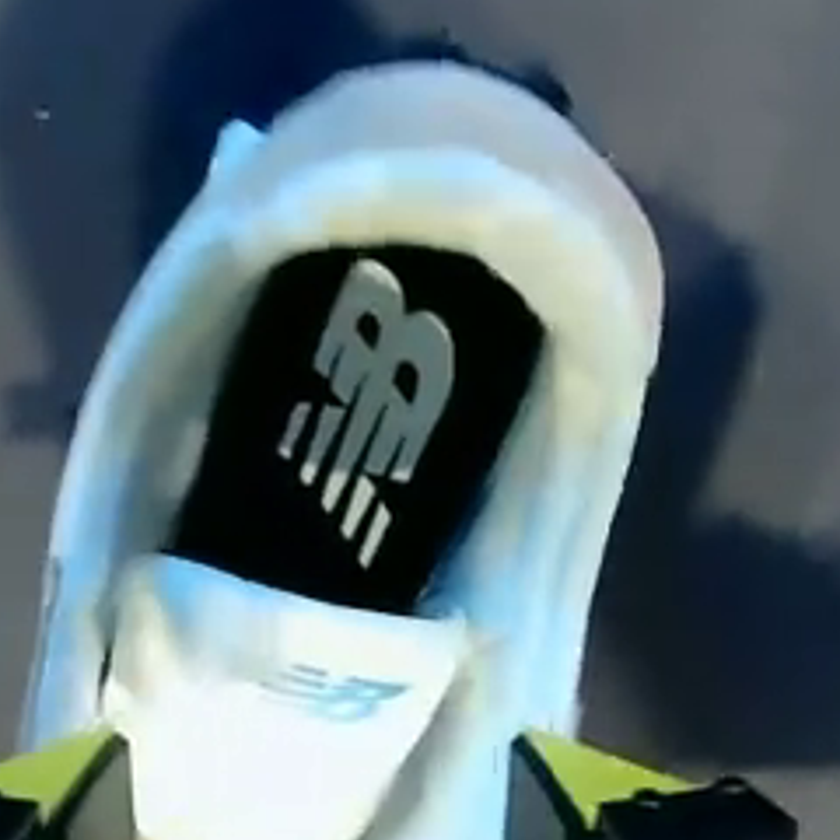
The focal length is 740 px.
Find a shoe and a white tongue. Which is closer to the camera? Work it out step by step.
Shoe: at (341, 491), depth ≈ 15.6 cm
White tongue: at (348, 691), depth ≈ 12.3 cm
Comparison: 12.3 < 15.6
Answer: white tongue
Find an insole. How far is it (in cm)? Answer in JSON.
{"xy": [386, 358], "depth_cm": 14.7}
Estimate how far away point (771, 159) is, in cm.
17.2
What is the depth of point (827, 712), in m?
0.224
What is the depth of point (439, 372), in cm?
14.5
